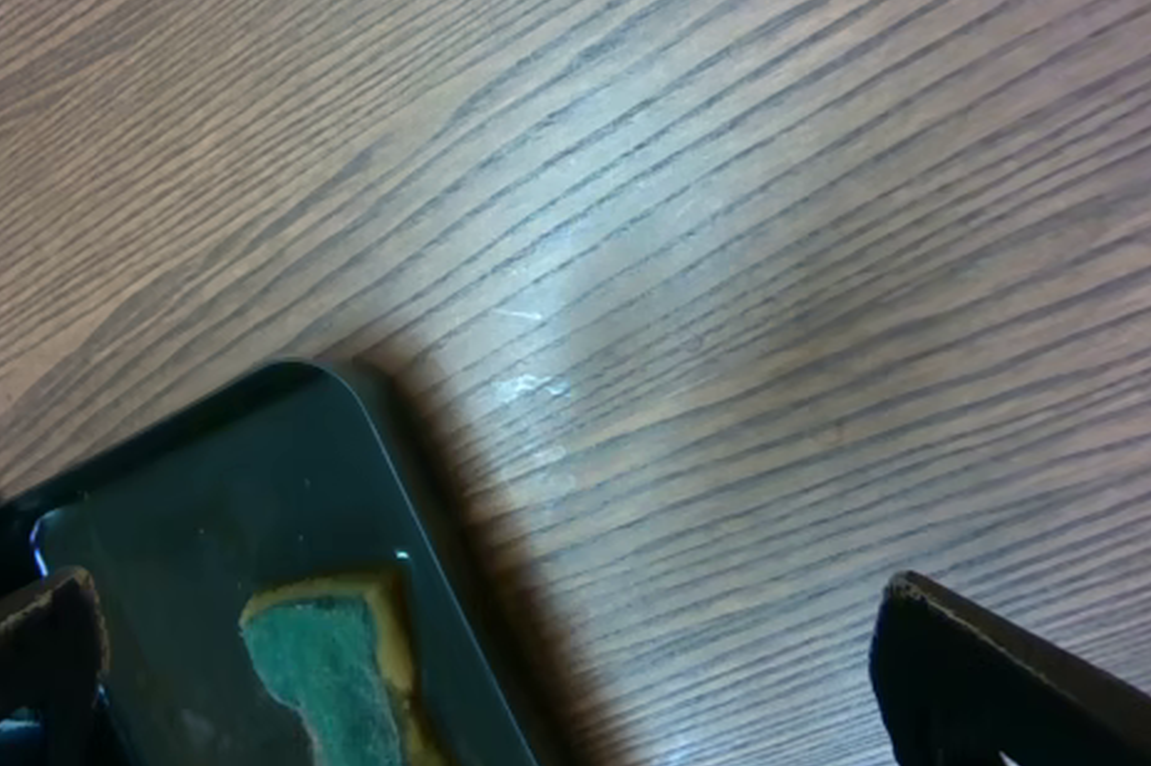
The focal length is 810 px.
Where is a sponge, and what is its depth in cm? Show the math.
Position in the image: (323, 623)
Edge pixels: (278, 700), (412, 663)
Apparent size = √((412 − 278)² + (700 − 663)²) = 139 px
True size ≈ 4.7 cm
Distance = focal length × true size ÷ apparent size = 810 × 4.7 ÷ 139 = 27.4 cm
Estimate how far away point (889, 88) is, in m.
0.229
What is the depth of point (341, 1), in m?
0.269
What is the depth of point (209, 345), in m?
0.297
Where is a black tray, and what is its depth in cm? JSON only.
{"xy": [269, 492], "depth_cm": 29.1}
